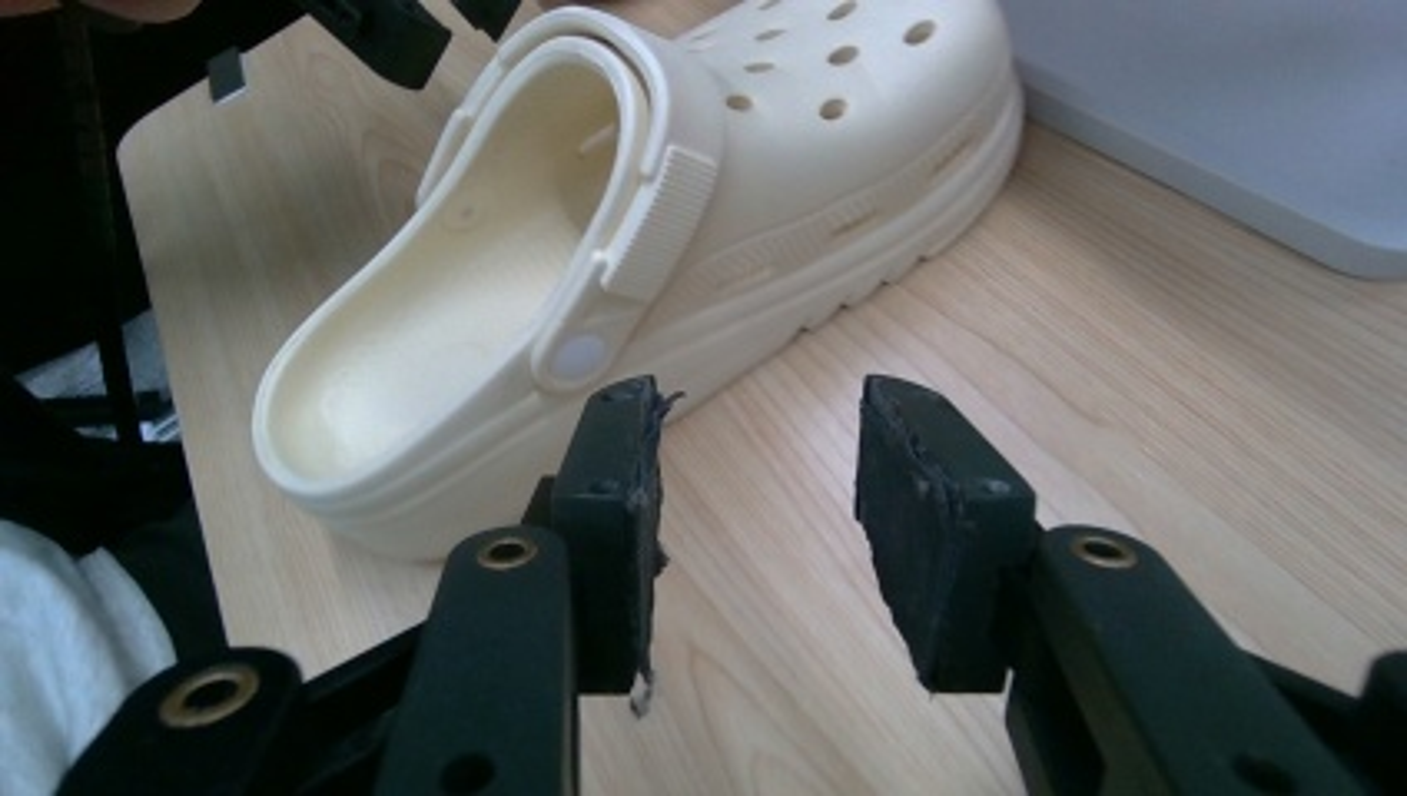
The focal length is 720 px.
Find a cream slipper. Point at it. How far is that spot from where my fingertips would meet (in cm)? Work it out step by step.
Where the fingertips would meet: at (759, 439), depth ≈ 11.2 cm
Cream slipper: at (691, 187), depth ≈ 16.8 cm
Forward = object depth − fingertip depth = 16.8 − 11.2 = 5.6 cm
Right of the fingertips ≈ -1.1 cm
Down from the fingertips ≈ -5.5 cm
Straight-line distance = √(forward² + right² + down²) = √(5.6² + (-1.1)² + (-5.5)²) = 7.9 cm
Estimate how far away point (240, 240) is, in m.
0.342
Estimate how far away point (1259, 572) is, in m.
0.174
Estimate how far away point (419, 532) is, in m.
0.208
